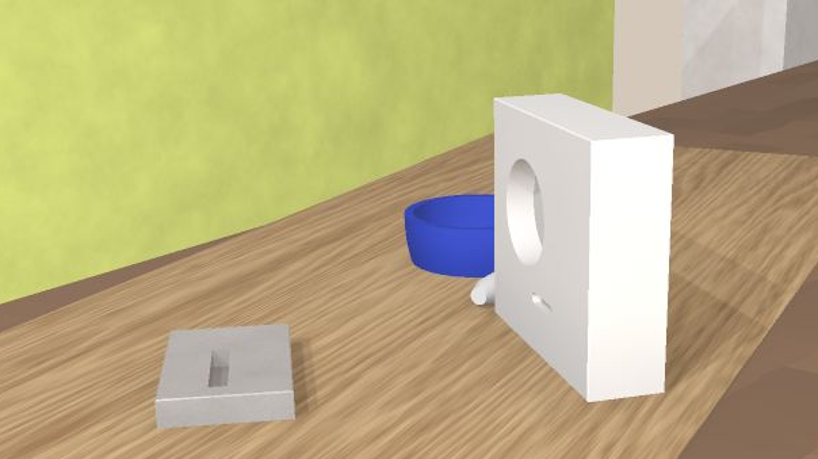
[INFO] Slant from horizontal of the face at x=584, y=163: 90°
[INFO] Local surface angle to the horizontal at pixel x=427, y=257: 80°
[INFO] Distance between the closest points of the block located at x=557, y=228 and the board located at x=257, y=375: 9 cm
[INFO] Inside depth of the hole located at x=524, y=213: 1 cm
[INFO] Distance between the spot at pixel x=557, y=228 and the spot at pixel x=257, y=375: 12 cm
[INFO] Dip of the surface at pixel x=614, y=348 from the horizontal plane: 90°
